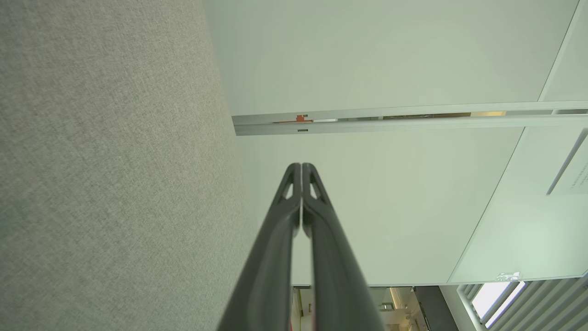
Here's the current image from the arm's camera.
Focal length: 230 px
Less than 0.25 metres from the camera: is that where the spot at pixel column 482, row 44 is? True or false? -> false
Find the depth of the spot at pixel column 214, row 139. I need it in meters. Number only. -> 0.332
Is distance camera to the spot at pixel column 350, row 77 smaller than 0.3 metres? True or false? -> false
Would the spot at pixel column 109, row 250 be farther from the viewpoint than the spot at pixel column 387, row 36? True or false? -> false
